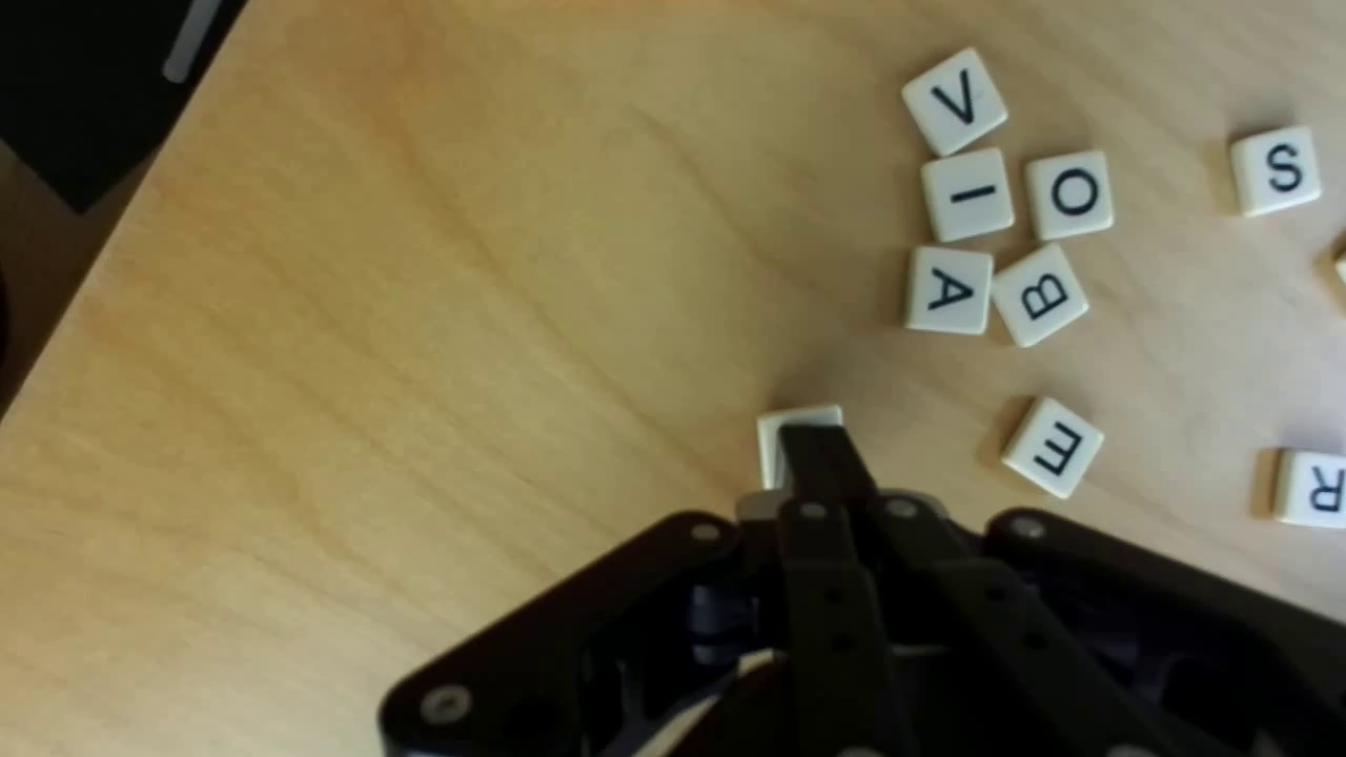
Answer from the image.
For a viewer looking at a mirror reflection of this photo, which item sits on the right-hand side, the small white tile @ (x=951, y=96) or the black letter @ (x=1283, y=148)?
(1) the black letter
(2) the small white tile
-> (2)
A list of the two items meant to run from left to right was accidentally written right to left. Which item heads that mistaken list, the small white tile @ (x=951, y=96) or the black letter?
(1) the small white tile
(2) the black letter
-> (2)
